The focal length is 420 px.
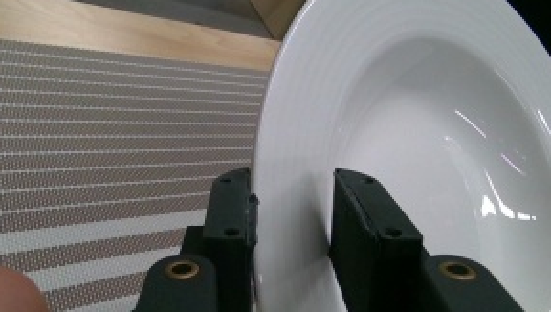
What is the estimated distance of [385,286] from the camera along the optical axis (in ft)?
0.24

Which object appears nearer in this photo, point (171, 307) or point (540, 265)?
point (171, 307)

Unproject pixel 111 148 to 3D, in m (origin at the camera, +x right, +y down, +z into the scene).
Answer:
(-0.105, -0.005, 0.262)

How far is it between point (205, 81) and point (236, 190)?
288 mm

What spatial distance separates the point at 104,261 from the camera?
0.689 ft

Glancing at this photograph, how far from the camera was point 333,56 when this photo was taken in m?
0.11

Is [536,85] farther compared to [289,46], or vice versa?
[536,85]

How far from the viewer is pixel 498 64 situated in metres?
0.18

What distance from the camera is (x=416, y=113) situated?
0.559 ft

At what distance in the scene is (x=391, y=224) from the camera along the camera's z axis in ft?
0.24

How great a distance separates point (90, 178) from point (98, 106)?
0.06 m

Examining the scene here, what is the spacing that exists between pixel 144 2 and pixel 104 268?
61.18 inches

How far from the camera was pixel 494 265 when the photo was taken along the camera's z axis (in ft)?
0.60

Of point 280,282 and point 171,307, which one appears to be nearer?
point 171,307

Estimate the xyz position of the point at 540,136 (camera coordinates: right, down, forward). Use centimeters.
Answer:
(11.9, -0.8, 19.2)

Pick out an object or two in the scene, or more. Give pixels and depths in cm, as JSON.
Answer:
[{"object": "placemat", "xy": [33, 133], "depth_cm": 24.0}, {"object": "deep plate", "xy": [425, 133], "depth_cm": 17.3}]

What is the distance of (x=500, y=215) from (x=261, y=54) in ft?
1.02

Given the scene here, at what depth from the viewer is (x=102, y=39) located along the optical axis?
13.00 inches
